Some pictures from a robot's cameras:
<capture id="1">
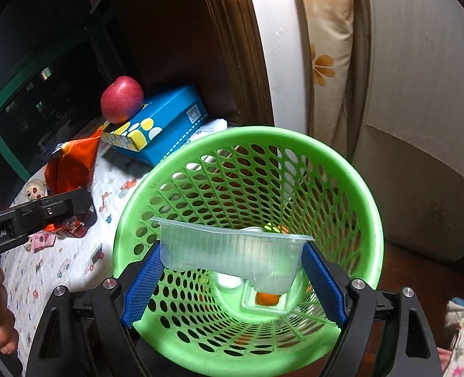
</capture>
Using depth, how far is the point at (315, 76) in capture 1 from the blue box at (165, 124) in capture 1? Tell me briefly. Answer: About 17.2in.
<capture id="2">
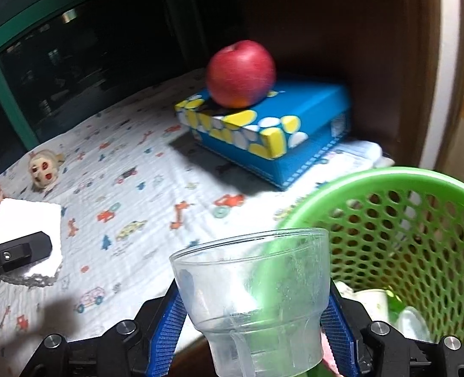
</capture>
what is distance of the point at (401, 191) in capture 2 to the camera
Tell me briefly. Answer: Roughly 9.1in from the viewpoint.
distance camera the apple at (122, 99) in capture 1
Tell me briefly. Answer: Around 11.0in.
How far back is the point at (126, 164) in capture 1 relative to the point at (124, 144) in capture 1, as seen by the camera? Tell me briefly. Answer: Roughly 3.4in.
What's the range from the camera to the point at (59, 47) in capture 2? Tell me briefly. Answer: Maybe 22.9in.
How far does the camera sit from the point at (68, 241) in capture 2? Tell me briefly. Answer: Roughly 14.8in.
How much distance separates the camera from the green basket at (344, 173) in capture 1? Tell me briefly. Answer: Around 7.0in.
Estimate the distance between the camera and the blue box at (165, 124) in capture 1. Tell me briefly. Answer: 11.9in or so.
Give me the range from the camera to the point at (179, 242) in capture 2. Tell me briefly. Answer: Roughly 12.0in from the viewpoint.
